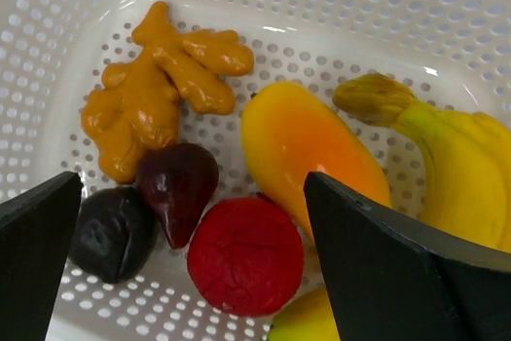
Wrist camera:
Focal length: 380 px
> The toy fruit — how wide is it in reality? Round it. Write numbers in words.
Seven centimetres.
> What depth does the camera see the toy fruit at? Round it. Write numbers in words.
Twenty centimetres.
